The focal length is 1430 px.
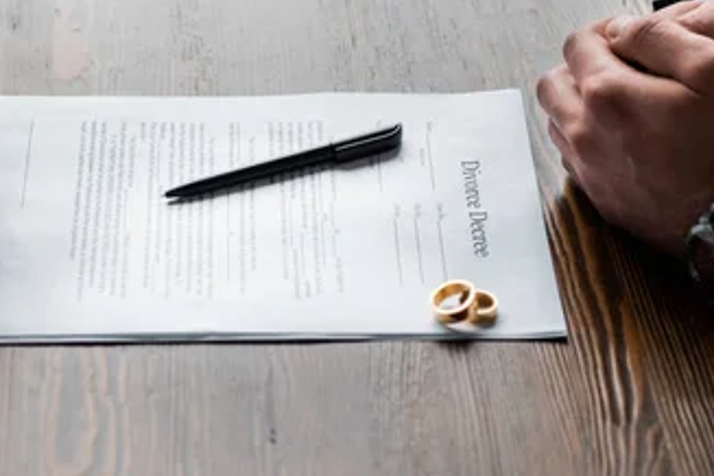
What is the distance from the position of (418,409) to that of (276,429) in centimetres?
8

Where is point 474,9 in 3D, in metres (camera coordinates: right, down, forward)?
(0.09, -0.18, 1.11)

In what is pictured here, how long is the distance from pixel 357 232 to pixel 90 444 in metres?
0.23

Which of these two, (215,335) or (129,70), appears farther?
(129,70)

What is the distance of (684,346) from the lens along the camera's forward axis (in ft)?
2.90

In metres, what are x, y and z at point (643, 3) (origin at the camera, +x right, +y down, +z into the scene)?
(0.22, -0.18, 1.12)

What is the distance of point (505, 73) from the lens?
3.48ft

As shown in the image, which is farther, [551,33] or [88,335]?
[551,33]

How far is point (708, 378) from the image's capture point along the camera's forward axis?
87 centimetres

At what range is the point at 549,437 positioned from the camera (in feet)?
2.68

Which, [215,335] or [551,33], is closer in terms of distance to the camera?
[215,335]

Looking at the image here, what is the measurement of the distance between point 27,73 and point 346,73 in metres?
0.23

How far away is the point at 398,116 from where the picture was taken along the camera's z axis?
1.01m

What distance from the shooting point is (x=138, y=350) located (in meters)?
0.85

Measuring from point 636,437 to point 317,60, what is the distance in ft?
1.27

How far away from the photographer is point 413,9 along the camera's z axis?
111 cm

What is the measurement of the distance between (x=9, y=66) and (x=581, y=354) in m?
0.46

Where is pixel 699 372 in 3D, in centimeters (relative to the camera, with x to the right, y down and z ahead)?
(20, 8, 87)

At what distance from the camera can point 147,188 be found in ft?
3.10

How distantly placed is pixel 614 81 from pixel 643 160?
0.19ft

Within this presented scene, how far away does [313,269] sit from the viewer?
2.96 feet
